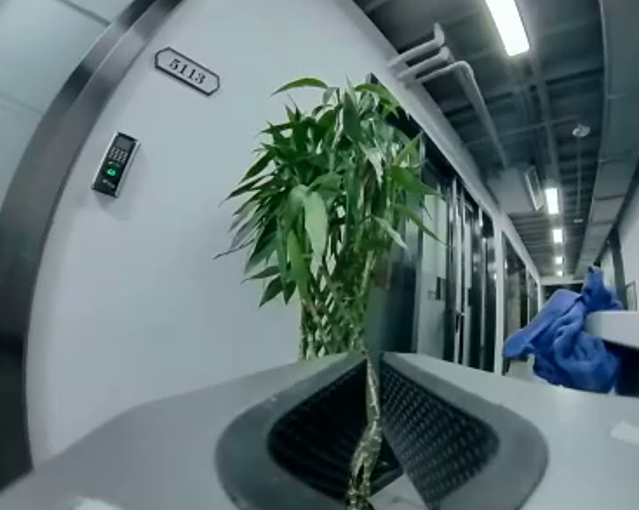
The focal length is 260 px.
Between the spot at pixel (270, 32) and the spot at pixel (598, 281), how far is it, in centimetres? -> Roughly 152.8 centimetres.
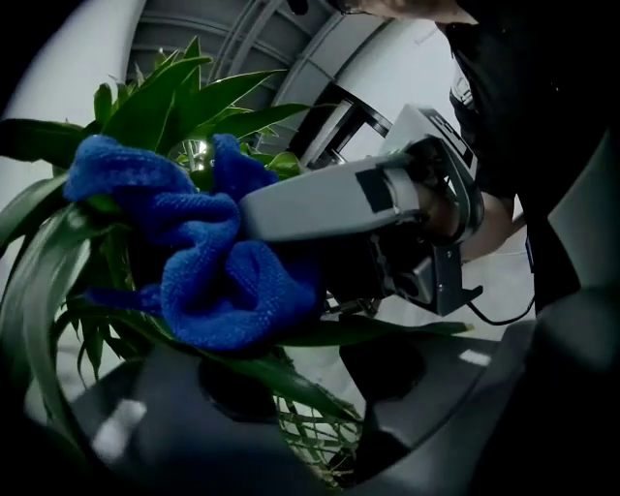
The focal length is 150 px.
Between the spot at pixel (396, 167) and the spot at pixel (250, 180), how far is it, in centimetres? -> Roughly 9.7 centimetres.
